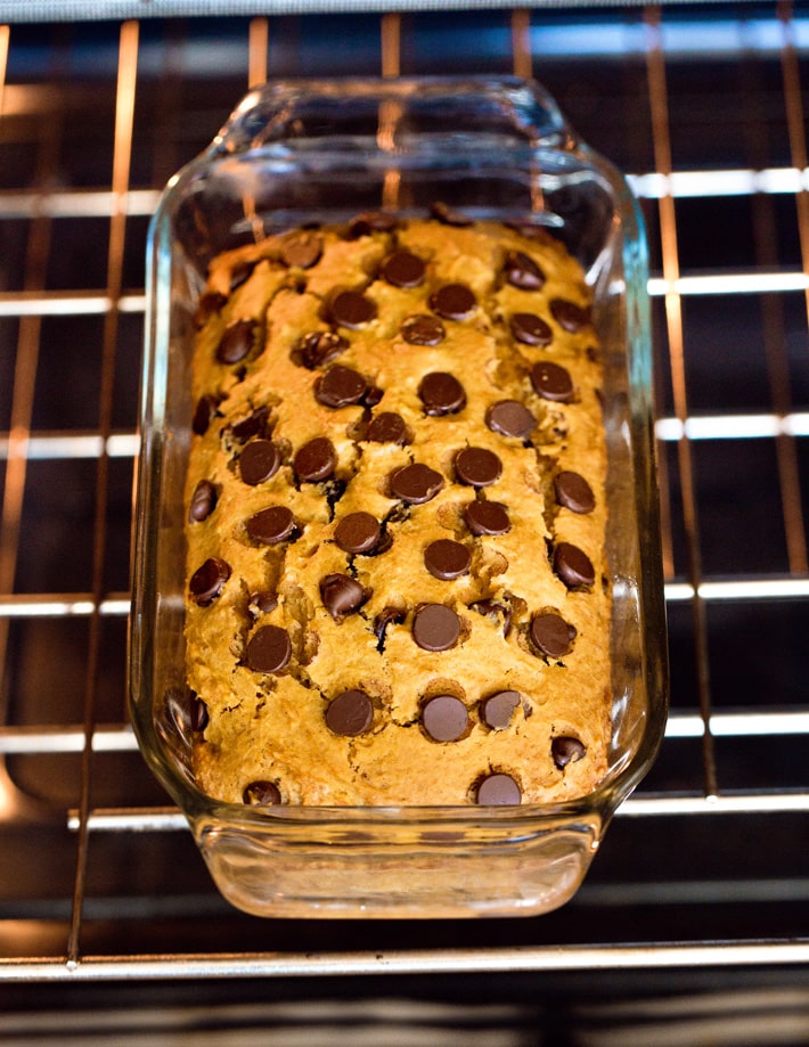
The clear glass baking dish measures 14 centimeters across.
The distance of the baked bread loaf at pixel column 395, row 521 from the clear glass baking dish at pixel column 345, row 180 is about 11 centimeters.
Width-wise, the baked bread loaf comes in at 11 centimeters.
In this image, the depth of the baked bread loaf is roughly 40 centimeters.
